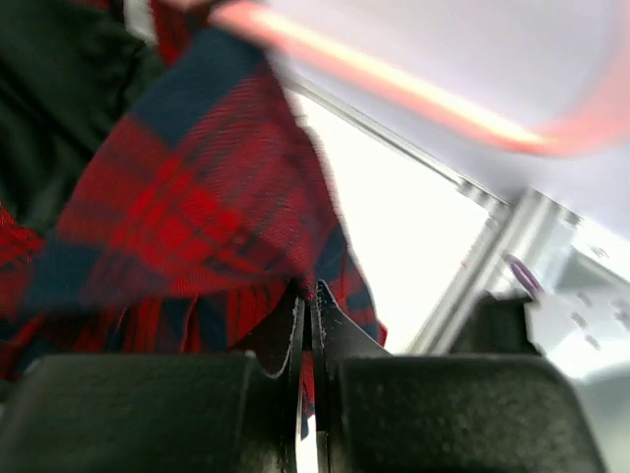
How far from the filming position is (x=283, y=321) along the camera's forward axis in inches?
3.95

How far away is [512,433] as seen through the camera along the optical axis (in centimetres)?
3.1

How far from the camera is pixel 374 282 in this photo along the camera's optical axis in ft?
1.62

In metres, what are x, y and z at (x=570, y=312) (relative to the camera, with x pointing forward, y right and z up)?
(0.294, 0.197, -0.056)

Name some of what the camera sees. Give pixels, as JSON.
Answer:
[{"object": "tartan", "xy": [196, 196]}]

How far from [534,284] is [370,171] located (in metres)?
0.27

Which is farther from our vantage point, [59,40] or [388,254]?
[388,254]

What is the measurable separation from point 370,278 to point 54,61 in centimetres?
38.3

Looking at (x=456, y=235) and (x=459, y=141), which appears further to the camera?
(x=459, y=141)

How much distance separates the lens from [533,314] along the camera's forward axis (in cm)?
31.6

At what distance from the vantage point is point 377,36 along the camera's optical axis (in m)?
0.58

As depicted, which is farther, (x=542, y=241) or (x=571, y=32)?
(x=542, y=241)

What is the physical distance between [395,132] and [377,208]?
0.20m

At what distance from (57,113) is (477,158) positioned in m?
0.57

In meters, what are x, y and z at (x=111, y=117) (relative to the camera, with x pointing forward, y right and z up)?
(0.267, -0.144, 0.086)

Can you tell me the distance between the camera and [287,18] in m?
0.66

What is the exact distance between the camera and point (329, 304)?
115mm

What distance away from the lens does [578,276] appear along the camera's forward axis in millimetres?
528
